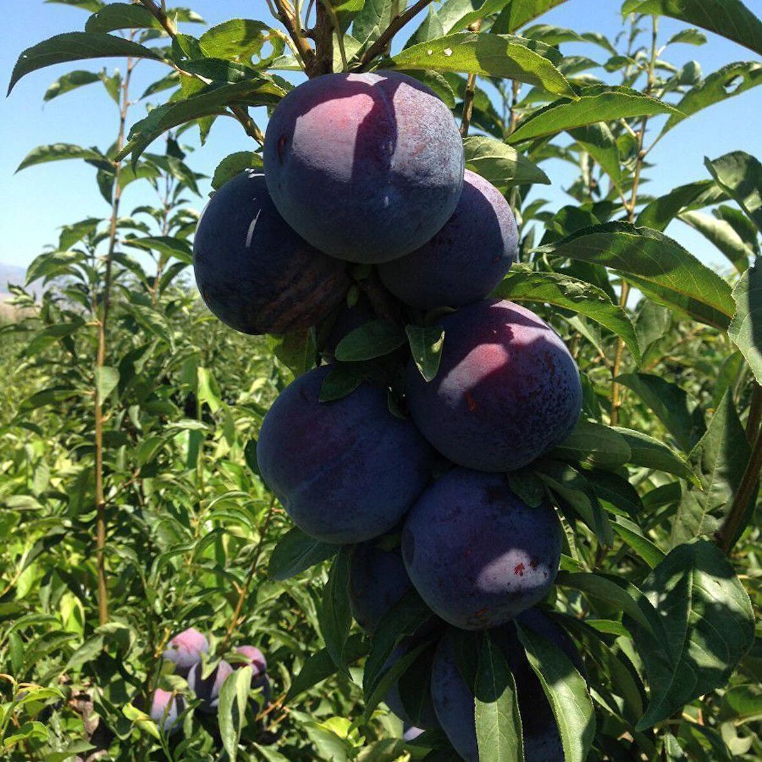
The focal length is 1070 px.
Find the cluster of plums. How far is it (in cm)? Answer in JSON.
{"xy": [456, 418], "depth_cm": 38.1}
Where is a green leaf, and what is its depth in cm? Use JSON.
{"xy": [651, 267], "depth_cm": 41.0}
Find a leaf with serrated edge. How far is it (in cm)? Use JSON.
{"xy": [692, 628], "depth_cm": 41.7}
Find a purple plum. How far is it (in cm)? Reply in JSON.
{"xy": [363, 164], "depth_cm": 34.9}
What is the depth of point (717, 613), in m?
0.420
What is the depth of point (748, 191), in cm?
45.4
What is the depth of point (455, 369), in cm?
38.4
